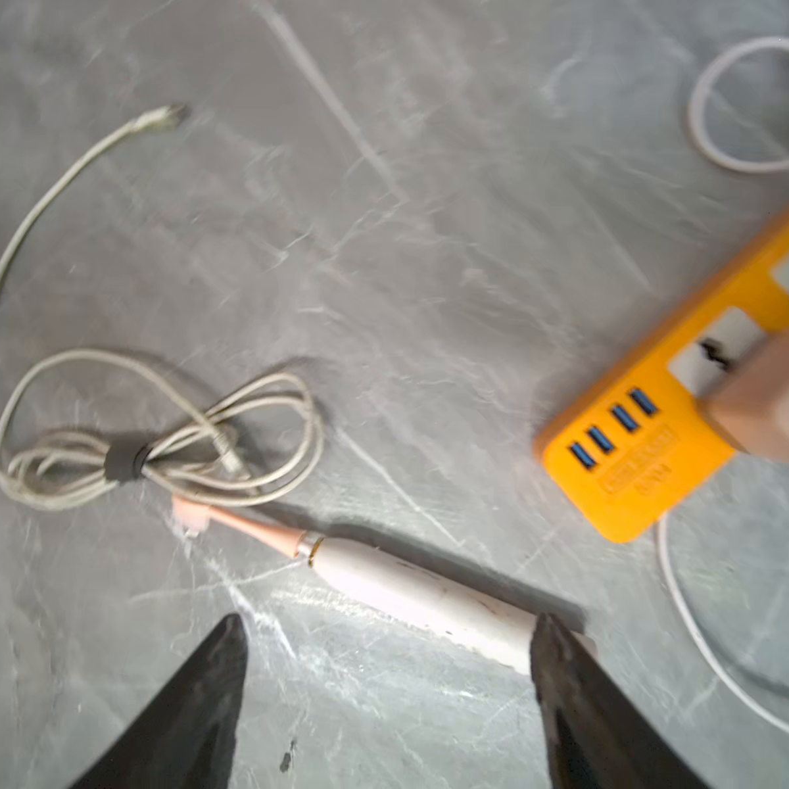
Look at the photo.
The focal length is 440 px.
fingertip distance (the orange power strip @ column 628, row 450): 13.3 centimetres
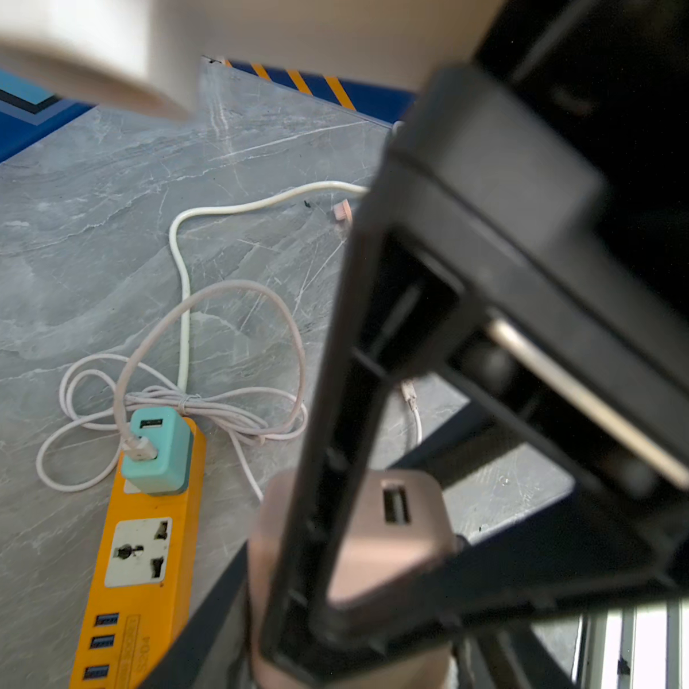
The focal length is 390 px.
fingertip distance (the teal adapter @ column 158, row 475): 17.1 centimetres
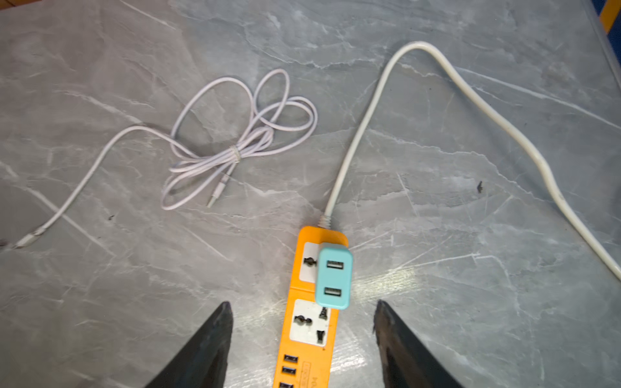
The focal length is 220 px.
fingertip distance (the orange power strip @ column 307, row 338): 13.0 centimetres
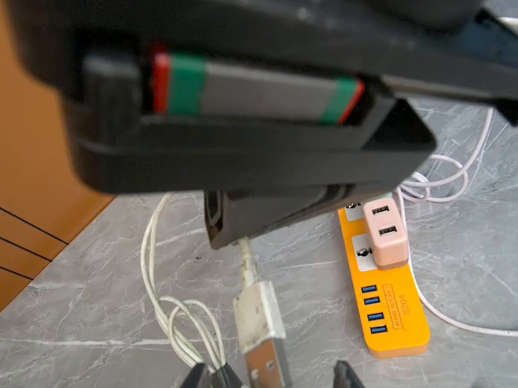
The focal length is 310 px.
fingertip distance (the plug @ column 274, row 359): 1.6 centimetres
